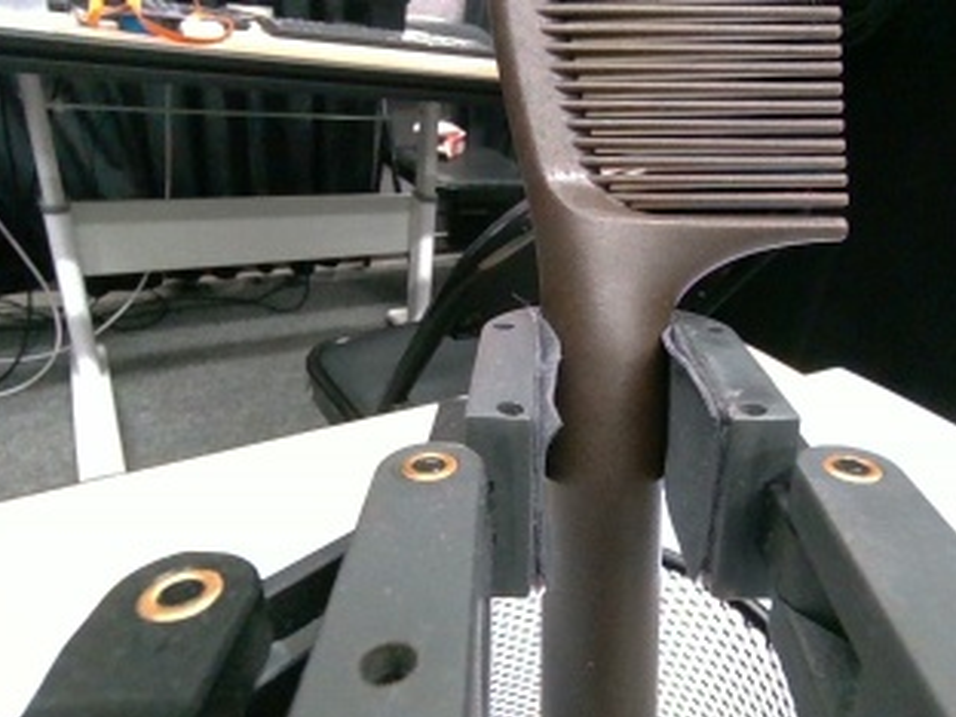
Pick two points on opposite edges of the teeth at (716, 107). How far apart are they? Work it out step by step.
Actual size ≈ 4.3 cm
Edge pixels: (565, 107), (841, 107)
Size in pixels = 841 - 565 = 276 px
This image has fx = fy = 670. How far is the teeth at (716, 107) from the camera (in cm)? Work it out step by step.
Depth = focal length * actual size / size in pixels = 670 * 4.3 / 276 = 10.4 cm
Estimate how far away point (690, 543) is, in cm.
9.0
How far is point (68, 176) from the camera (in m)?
1.424
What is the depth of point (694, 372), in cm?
9.1
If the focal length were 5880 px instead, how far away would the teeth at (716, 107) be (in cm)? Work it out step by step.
Depth = focal length * actual size / size in pixels = 5880 * 4.3 / 276 = 91.6 cm
